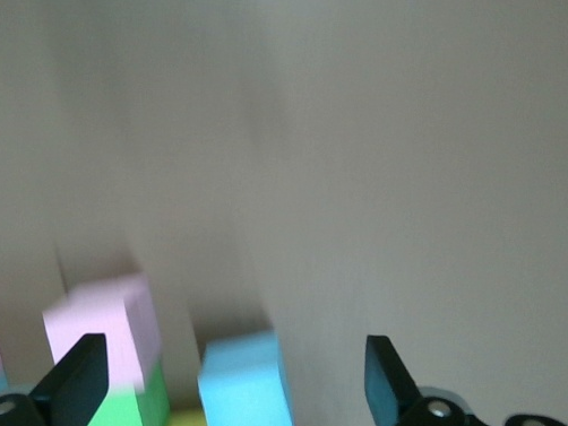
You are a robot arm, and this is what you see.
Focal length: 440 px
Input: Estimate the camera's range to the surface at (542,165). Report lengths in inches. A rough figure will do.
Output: 14 in
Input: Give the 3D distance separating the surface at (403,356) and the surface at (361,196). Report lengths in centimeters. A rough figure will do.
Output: 14 cm
